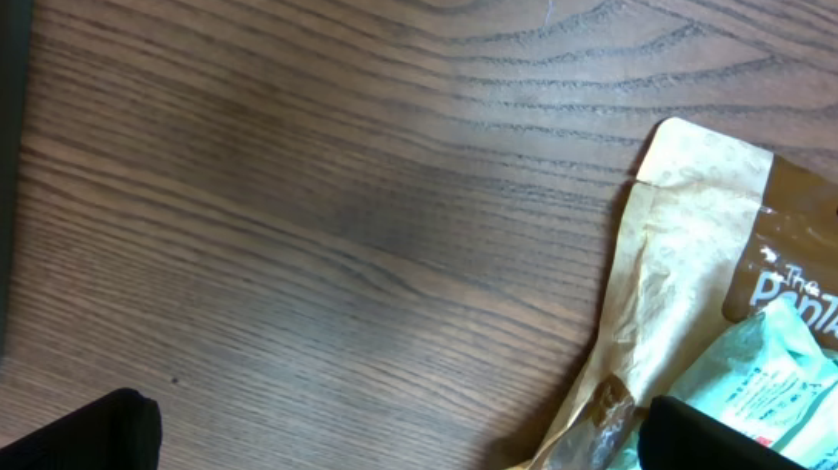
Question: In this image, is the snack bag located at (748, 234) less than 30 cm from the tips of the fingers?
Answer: yes

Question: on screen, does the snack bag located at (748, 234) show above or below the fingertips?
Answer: above

